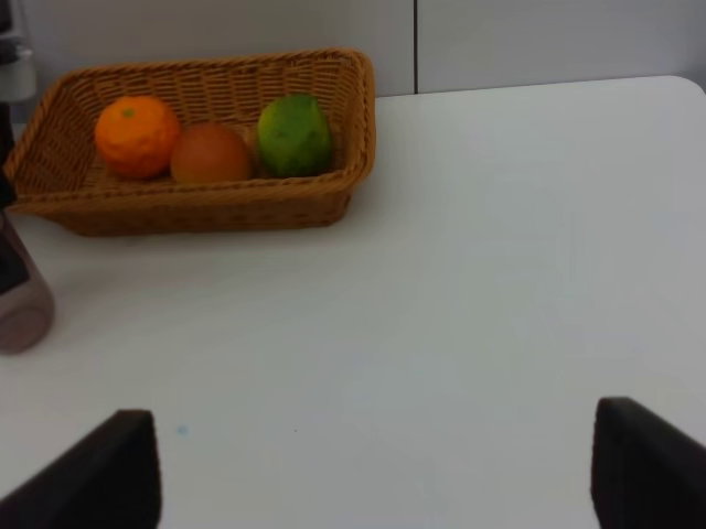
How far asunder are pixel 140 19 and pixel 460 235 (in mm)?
356

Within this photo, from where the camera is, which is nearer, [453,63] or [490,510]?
[490,510]

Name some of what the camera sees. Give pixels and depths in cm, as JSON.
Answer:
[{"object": "apple-like fruit", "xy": [212, 154], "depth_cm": 53.4}, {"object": "green fruit", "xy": [292, 135], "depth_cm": 53.0}, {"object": "orange-tan basket", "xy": [200, 211], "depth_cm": 52.0}]

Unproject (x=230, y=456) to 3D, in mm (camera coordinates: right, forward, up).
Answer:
(-75, 413, -116)

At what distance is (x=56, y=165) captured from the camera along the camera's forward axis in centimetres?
58.4

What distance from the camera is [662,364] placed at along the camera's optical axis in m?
0.43

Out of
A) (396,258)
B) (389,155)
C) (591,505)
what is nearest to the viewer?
(591,505)

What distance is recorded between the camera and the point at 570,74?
65.2cm

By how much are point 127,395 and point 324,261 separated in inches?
6.80

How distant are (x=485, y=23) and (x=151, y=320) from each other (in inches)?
15.62

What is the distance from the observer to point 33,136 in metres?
0.56

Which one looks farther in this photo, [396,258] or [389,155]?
[389,155]

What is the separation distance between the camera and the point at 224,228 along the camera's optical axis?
54.7 cm

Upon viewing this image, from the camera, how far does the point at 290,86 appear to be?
62.6 cm

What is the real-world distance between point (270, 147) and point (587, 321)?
27.5cm

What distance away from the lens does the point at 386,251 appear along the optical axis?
52.1 centimetres

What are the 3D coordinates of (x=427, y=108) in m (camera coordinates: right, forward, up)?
(0.074, 0.648, 0.156)

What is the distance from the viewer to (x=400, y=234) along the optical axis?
533 millimetres
